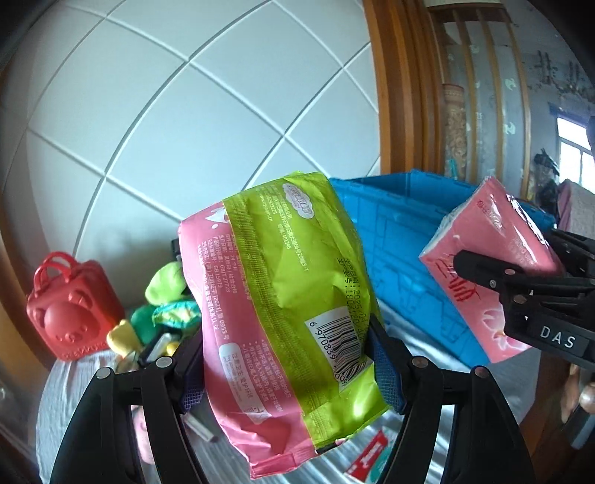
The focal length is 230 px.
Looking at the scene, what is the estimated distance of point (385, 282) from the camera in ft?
1.603

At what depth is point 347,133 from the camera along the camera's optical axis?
0.828 m

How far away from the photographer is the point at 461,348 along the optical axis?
1.133 ft

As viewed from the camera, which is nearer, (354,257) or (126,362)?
(354,257)

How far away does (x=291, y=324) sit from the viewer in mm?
87

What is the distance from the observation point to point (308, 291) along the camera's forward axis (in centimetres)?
9.5

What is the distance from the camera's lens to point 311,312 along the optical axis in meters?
0.091

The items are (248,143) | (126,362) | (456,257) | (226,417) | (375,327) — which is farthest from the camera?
(248,143)

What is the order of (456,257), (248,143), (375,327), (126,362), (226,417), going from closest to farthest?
(226,417) → (375,327) → (456,257) → (126,362) → (248,143)

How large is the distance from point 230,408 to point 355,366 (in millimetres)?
54

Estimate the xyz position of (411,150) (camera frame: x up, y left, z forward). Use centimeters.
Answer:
(46.4, -52.9, 84.9)

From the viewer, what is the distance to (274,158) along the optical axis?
734 mm

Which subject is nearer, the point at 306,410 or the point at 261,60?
the point at 306,410

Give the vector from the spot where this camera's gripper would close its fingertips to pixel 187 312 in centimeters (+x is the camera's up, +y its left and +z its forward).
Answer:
(-8.5, 21.6, 29.6)

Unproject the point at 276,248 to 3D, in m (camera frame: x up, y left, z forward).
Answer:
(0.002, 0.007, 0.102)

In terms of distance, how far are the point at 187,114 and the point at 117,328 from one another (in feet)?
2.017

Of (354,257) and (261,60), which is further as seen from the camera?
(261,60)

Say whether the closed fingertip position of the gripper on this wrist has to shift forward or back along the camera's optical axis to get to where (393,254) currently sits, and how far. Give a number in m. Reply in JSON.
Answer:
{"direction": "forward", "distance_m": 0.314}

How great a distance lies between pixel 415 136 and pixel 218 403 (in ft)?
3.618

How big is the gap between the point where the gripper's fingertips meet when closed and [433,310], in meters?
0.372

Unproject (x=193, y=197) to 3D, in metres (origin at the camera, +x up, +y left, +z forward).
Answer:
(0.178, 0.311, 0.654)

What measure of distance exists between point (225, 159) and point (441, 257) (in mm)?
681

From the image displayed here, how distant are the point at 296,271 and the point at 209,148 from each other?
26.31 inches

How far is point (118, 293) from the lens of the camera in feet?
2.018

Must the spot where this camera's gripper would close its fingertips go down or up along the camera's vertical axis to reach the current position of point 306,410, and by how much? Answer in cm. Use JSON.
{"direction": "down", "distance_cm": 2.5}

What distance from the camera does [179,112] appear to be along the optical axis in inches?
20.63

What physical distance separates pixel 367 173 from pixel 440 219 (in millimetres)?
710
